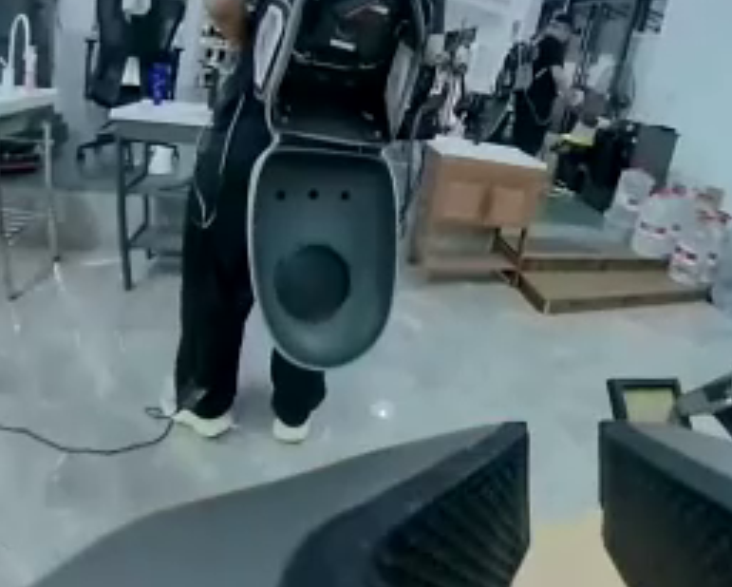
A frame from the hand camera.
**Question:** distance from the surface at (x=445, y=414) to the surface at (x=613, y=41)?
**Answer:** The vector from the surface at (x=445, y=414) to the surface at (x=613, y=41) has a length of 17.3 ft.

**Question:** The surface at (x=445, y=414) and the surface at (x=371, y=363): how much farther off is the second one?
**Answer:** The camera's distance to the surface at (x=371, y=363) is greater than its distance to the surface at (x=445, y=414) by 0.8 ft.

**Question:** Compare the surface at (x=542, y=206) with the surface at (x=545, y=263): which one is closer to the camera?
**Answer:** Comparing the surface at (x=542, y=206) with the surface at (x=545, y=263), the nearer to the camera is the surface at (x=545, y=263).

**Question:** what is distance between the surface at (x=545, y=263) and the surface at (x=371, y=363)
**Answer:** The straight-line distance between the surface at (x=545, y=263) and the surface at (x=371, y=363) is 4.3 ft.

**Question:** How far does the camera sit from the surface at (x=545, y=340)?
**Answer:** The distance from the camera to the surface at (x=545, y=340) is 6.5 ft.

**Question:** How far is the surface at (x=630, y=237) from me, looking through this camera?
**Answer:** From the viewpoint of this photo, the surface at (x=630, y=237) is 9.2 ft away.

